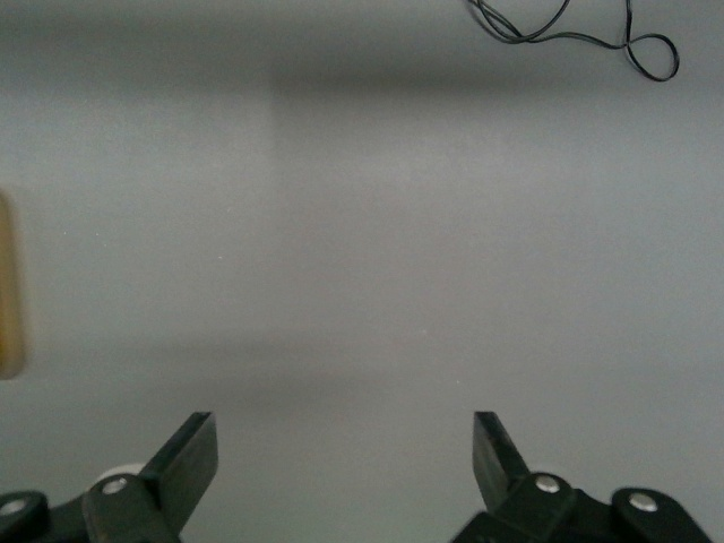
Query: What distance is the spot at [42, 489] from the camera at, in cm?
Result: 62.0 cm.
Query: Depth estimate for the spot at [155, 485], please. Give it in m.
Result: 0.113 m.
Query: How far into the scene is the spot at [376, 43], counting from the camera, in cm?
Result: 55.1 cm.
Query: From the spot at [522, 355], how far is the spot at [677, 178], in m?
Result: 0.312 m.
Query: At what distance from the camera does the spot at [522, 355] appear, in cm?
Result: 60.4 cm.
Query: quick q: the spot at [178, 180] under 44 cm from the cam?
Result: No.
